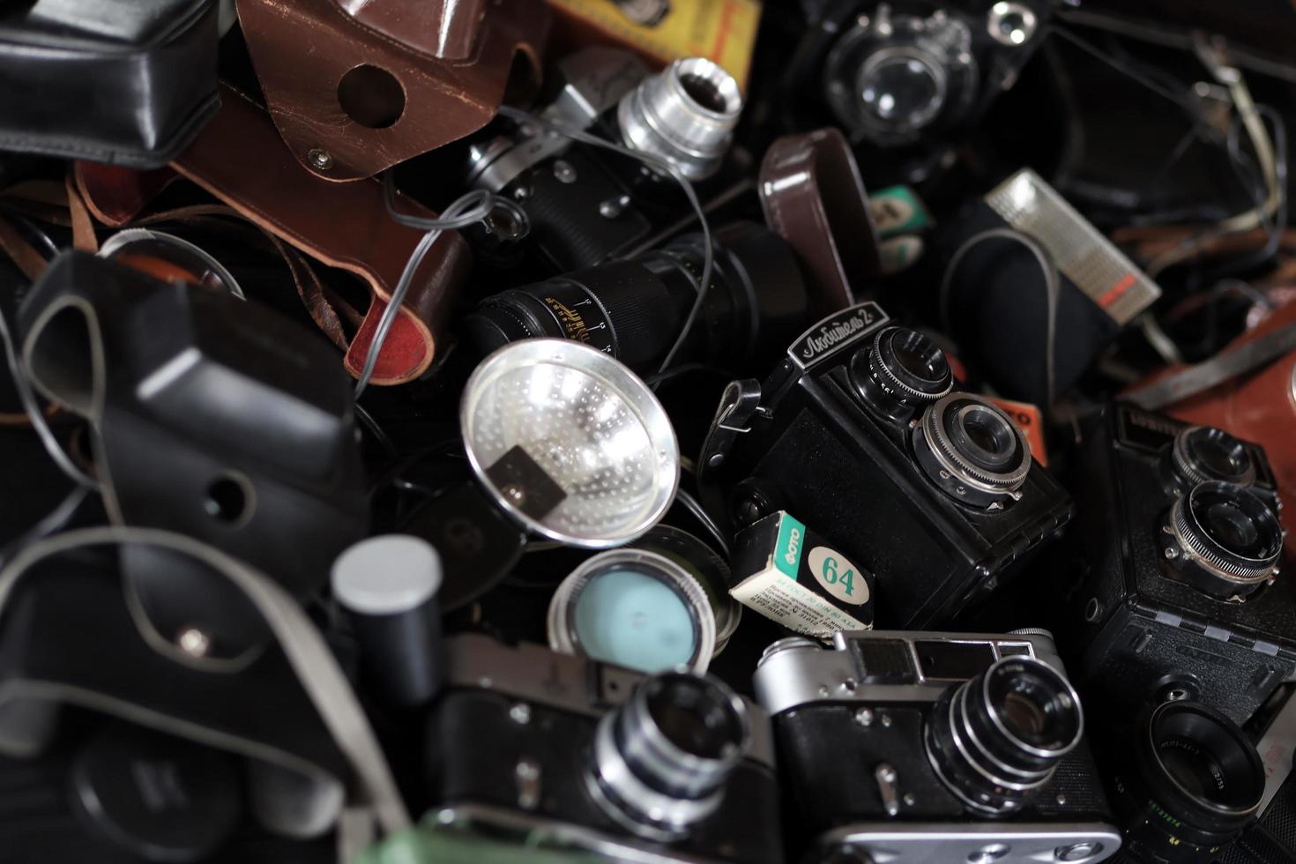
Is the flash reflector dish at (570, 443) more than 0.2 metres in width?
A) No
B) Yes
A)
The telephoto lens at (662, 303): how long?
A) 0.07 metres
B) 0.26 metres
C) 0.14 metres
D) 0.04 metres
C)
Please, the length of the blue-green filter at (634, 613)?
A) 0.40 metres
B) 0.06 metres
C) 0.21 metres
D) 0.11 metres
B)
